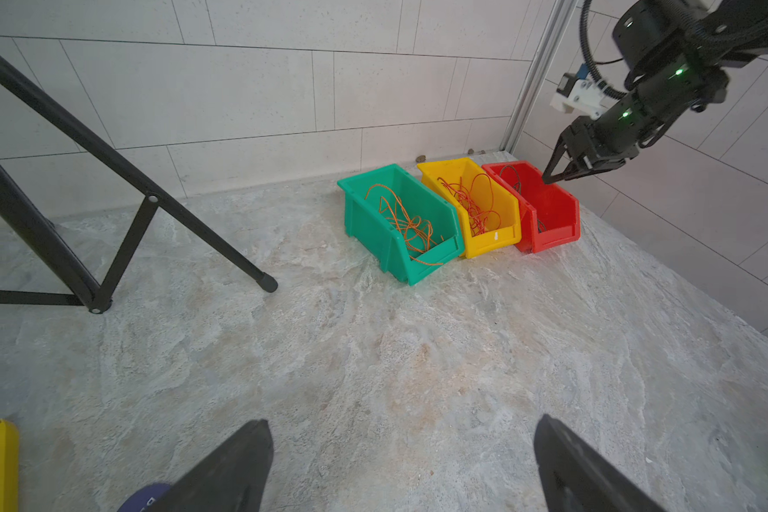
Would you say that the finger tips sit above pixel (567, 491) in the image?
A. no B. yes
B
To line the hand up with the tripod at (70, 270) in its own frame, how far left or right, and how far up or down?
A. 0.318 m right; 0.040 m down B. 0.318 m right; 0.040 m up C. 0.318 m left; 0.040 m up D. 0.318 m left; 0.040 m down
D
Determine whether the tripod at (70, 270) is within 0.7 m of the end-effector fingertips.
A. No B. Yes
B
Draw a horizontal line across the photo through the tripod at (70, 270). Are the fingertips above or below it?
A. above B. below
B
